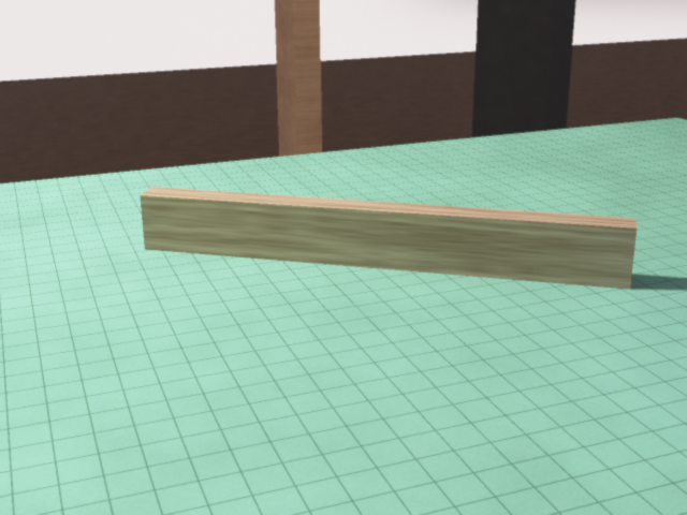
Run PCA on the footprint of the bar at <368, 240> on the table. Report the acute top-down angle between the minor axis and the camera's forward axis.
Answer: 14°
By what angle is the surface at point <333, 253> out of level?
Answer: 90°
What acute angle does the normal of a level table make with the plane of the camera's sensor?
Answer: 20°
